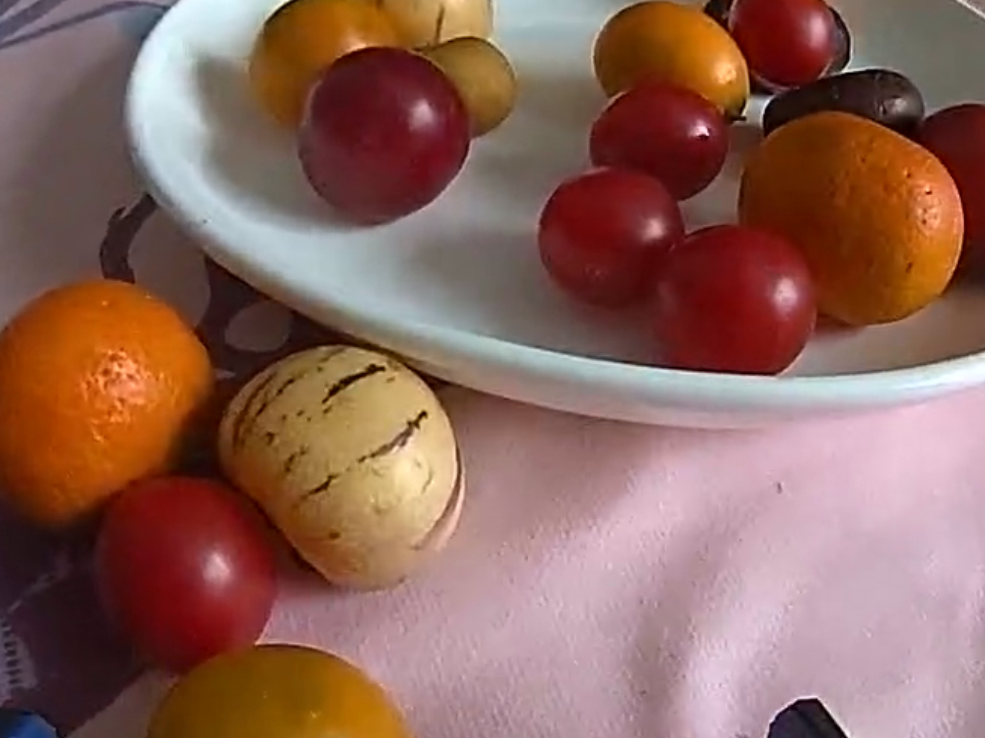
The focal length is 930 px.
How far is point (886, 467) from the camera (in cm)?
16.8
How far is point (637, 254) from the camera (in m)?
0.169
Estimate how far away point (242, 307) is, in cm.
20.2
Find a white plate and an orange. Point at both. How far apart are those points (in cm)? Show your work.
White plate: pixel (445, 290), depth ≈ 19.2 cm
Orange: pixel (92, 385), depth ≈ 14.2 cm
Gap across the image ≈ 6.2 cm
Depth gap = 19.2 − 14.2 = 5.0 cm
Distance = √(gap across the image² + depth gap²) = √(6.2² + 5.0²) = 8.0 cm
